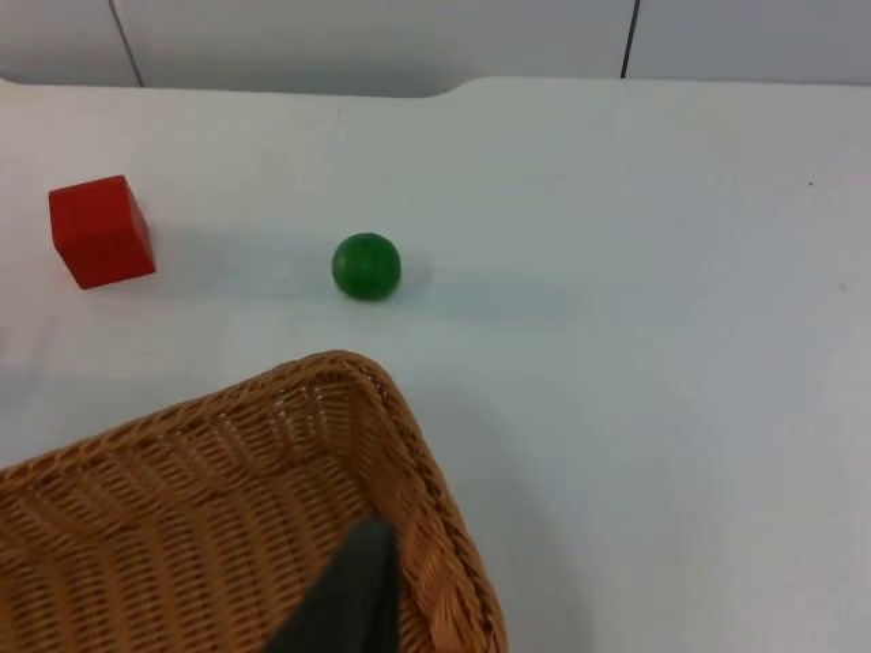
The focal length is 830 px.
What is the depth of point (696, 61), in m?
0.658
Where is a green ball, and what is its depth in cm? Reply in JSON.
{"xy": [368, 265], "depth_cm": 52.4}
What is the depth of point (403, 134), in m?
0.643
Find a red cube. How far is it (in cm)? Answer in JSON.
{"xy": [101, 230], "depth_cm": 52.4}
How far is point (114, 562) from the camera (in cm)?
43.8
